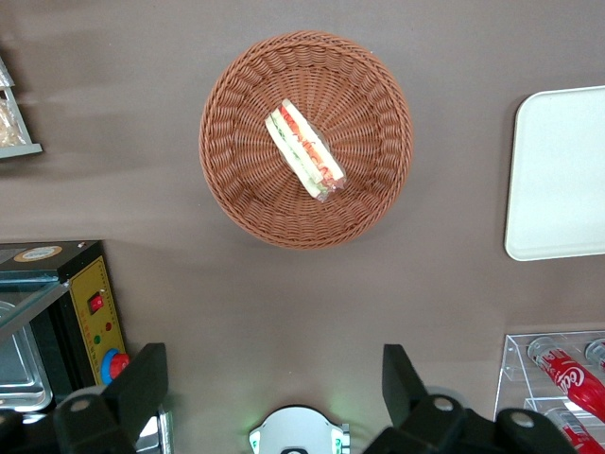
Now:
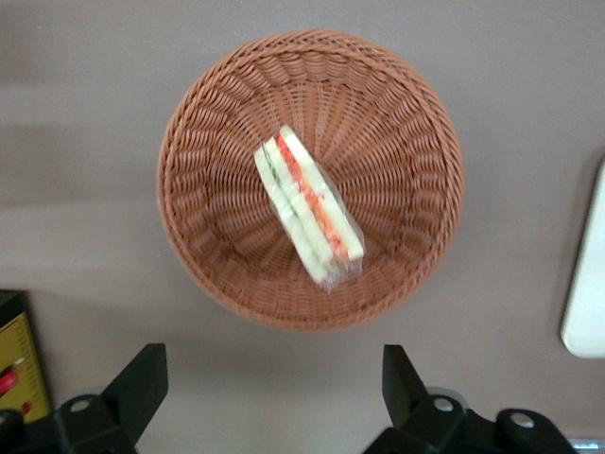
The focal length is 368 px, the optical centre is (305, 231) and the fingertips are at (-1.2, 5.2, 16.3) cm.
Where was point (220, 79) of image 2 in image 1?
[239, 69]
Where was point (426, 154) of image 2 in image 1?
[386, 112]
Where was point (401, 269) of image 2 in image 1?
[375, 197]
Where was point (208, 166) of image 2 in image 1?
[232, 134]
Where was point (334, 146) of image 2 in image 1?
[321, 111]
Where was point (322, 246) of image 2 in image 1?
[315, 173]
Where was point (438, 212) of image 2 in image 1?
[397, 153]
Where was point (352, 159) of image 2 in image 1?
[334, 120]
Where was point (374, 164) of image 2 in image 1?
[351, 123]
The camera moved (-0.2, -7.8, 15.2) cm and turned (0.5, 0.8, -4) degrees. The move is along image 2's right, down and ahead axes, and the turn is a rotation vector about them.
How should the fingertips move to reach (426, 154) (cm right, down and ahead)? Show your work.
In image 1: (386, 112)
Lens distortion: small
With the camera's turn undone = (386, 112) rotated by (-0.5, -0.8, 4) degrees = (388, 122)
Disparity in x = 388 - 426 = -38 px
Pixels from centre = 388 - 305 = 83 px
Depth = (focal length * move right - pixels from centre * move ahead) / disparity = (368 * (-0.2) - 83 * 15.2) / (-38) = (-73.6 - 1261.6) / (-38) = -1335.2 / (-38) = 35.1 cm
Right of the camera = (x - centre x) * depth / focal length = (426 - 305) * 35.1 / 368 = 11.5 cm
Down from the camera = (y - centre y) * depth / focal length = (154 - 231) * 35.1 / 368 = -7.3 cm
Offset = (right, down, depth) - fingertips = (11.5, -7.3, 35.1) - (-1.2, 5.2, 16.3) = (12.7, -12.5, 18.8) cm
Between the fingers? no
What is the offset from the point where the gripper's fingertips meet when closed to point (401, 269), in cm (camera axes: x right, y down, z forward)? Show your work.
In image 1: (375, 197)
Lens distortion: small
With the camera's turn undone = (375, 197) rotated by (-0.5, -0.8, 4) degrees = (372, 205)
Disparity in y = 205 - 269 = -64 px
Pixels from centre = 205 - 231 = -26 px
Depth = (focal length * move down - pixels from centre * move ahead) / disparity = (368 * (-7.8) - (-26) * 15.2) / (-64) = (-2870.4 - (-395.2)) / (-64) = -2475.2 / (-64) = 38.7 cm
Right of the camera = (x - centre x) * depth / focal length = (401 - 305) * 38.7 / 368 = 10.1 cm
Down from the camera = (y - centre y) * depth / focal length = (269 - 231) * 38.7 / 368 = 4.0 cm
Offset = (right, down, depth) - fingertips = (10.1, 4.0, 38.7) - (-1.2, 5.2, 16.3) = (11.3, -1.2, 22.4) cm
Between the fingers? no
